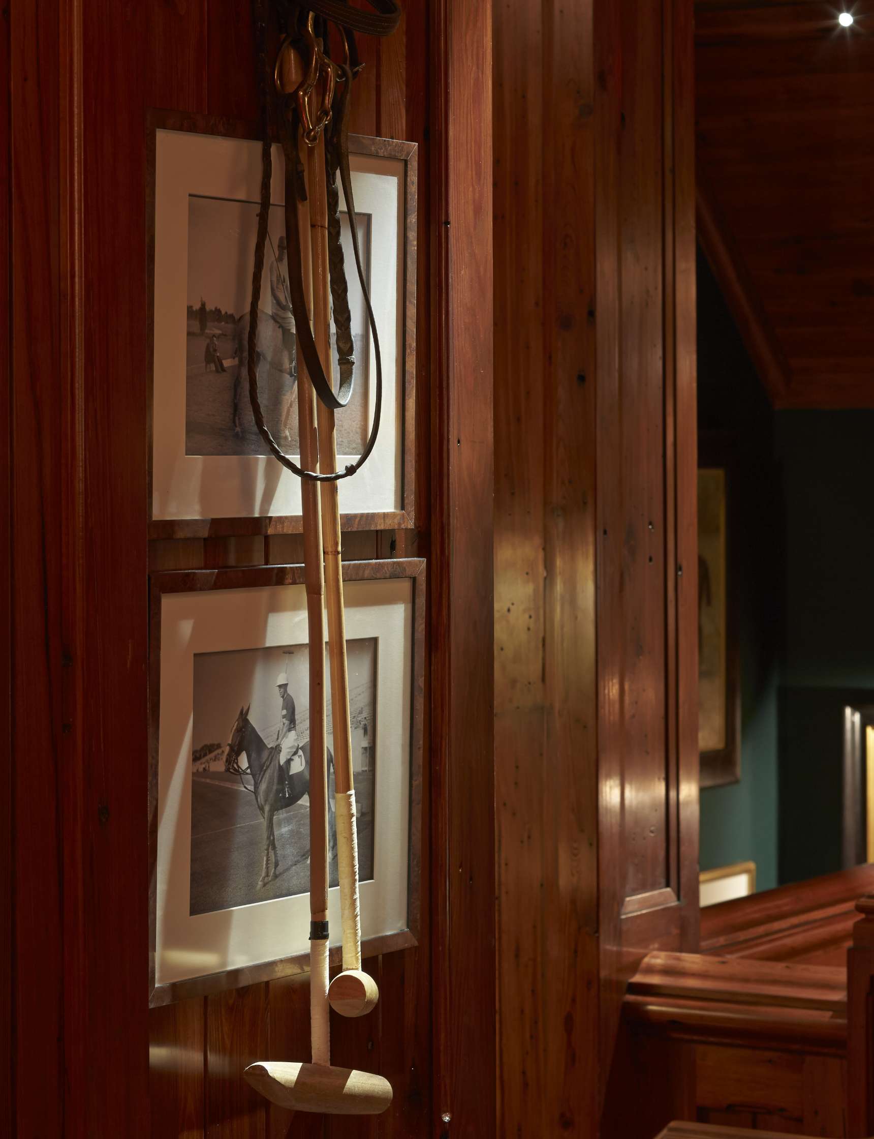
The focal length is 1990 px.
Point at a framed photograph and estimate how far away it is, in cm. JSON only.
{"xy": [214, 781], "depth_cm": 241.6}
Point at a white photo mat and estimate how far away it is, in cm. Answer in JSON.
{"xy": [174, 772], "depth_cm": 238.1}
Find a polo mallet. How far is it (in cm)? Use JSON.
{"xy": [316, 1076], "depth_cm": 235.2}
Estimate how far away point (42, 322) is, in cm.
228.3
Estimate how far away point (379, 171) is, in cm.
257.2
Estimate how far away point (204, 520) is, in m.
2.398
